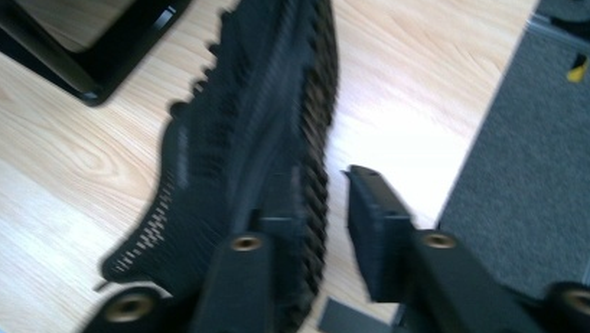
**Compare the depth of pixel (x=417, y=172) and pixel (x=401, y=296); which is closer to the camera?**
Pixel (x=401, y=296).

**What depth would a depth sensor at the camera report for pixel (x=398, y=58)?**
About 26.2 centimetres.

**Checking: how far is pixel (x=325, y=169) from pixel (x=235, y=149)?**
About 9.6 centimetres.

**distance camera pixel (x=325, y=169)**
About 23.3 centimetres.

**Depth of pixel (x=333, y=101) from the viewer?**
About 22.5 centimetres.

**Can you measure pixel (x=333, y=101) to pixel (x=38, y=268)?**
About 23.3 centimetres.

**What's the as-the-crow-flies distance from pixel (x=417, y=172) to pixel (x=398, y=58)?**
About 10.0 centimetres.

**What's the depth to pixel (x=235, y=149)?**
About 15.2 centimetres.

